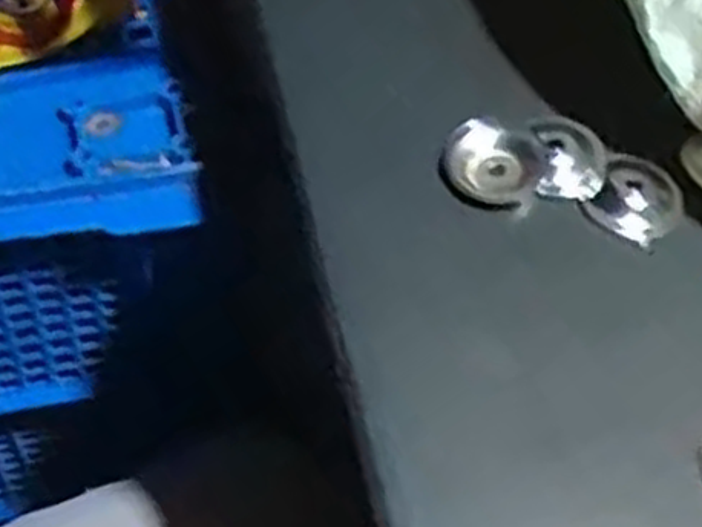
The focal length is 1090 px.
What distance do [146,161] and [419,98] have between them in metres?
0.140

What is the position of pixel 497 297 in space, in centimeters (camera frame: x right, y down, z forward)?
(4.7, 1.2, 36.8)

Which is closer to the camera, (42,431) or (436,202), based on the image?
(436,202)

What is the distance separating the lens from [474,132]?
0.385m

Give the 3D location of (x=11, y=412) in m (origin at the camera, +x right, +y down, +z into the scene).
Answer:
(-0.183, 0.081, 0.566)

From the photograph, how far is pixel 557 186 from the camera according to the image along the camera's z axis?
0.384m

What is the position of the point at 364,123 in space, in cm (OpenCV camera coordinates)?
(0.4, -4.7, 37.4)

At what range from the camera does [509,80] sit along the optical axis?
38.7 cm

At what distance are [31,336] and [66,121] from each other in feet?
0.382

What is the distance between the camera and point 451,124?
0.385 meters

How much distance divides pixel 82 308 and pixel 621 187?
0.266m

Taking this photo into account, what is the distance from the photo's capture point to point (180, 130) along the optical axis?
18.63 inches

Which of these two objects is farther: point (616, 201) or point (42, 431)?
point (42, 431)

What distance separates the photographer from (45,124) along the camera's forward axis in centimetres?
48.5

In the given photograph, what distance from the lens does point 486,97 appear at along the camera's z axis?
38.6cm

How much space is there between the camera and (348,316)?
351 mm

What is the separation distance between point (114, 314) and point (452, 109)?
229 mm

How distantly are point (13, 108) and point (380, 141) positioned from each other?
210 mm

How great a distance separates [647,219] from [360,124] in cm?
10.1

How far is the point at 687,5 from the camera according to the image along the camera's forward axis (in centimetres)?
36.8
